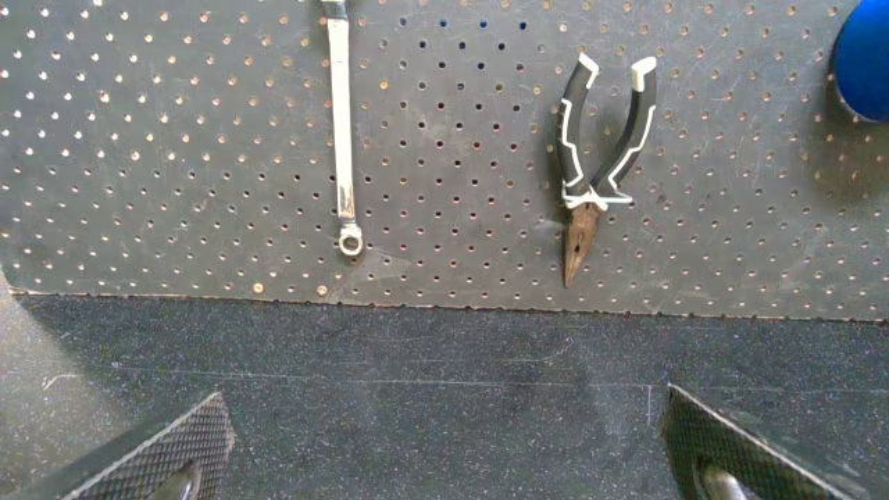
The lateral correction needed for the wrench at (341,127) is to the left.
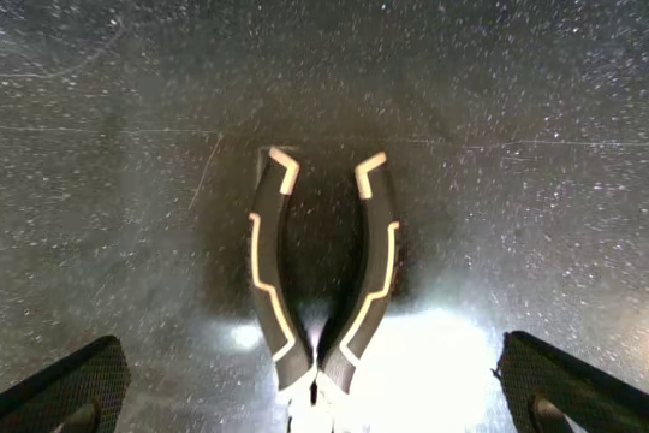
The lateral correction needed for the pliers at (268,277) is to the left.
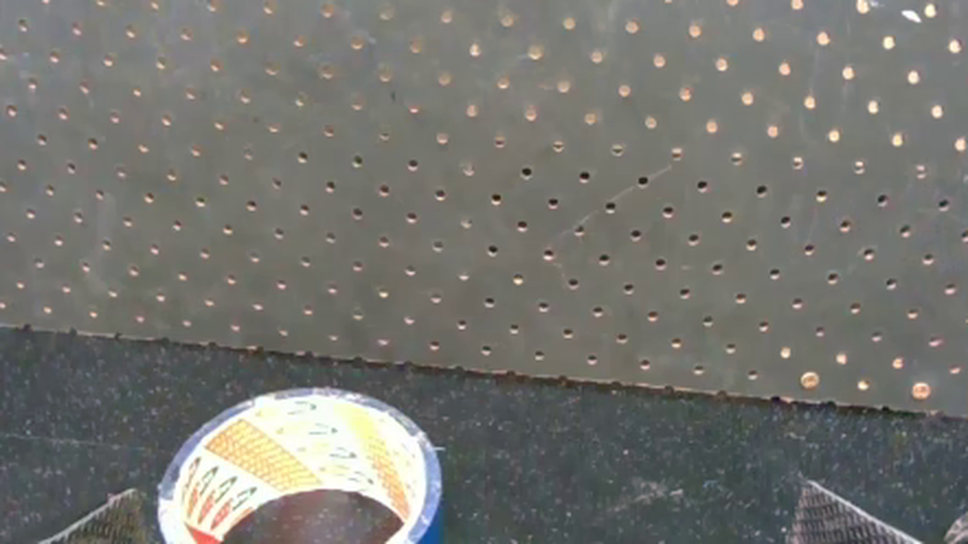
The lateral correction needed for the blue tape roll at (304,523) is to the left.
